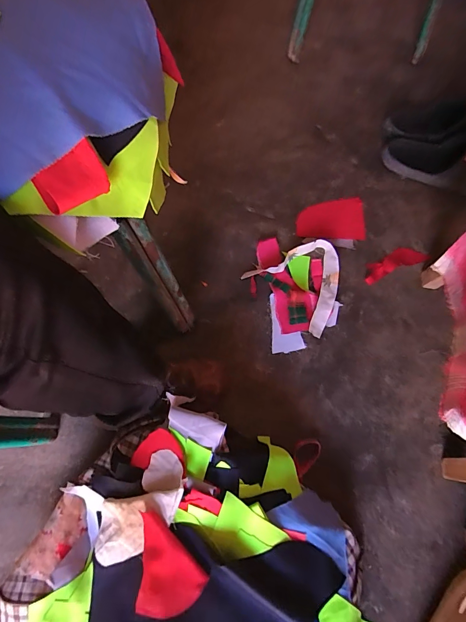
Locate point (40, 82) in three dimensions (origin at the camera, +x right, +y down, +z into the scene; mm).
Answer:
(-142, -168, 249)

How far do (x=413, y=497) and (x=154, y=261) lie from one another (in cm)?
55.7

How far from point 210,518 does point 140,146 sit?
0.448 metres

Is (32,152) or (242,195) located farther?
(242,195)

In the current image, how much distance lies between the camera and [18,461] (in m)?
0.572

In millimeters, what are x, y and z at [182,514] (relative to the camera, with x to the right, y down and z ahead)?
(-67, 273, 455)

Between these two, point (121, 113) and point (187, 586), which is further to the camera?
point (187, 586)

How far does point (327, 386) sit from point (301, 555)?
0.264 m

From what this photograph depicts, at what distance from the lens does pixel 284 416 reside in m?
0.592

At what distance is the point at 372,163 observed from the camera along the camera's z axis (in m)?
0.773

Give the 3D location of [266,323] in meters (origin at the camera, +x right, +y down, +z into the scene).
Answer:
(0.065, 0.024, 0.658)

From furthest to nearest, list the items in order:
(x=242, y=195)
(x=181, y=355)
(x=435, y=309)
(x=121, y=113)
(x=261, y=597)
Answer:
(x=242, y=195) → (x=435, y=309) → (x=181, y=355) → (x=261, y=597) → (x=121, y=113)

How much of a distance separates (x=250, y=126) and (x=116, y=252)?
463 mm

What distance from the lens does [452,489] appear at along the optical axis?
560 mm

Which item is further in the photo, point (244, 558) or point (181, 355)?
point (181, 355)

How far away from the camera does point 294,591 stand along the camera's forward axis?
434 mm

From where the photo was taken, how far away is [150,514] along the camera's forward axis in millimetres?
452

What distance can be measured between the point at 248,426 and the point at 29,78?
52.5 centimetres

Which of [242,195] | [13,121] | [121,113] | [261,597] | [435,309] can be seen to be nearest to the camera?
[13,121]

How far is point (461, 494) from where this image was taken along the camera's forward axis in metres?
0.558

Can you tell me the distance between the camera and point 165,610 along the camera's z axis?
17.06 inches

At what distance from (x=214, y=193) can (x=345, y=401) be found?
50.7 centimetres

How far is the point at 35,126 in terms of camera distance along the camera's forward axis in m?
0.242
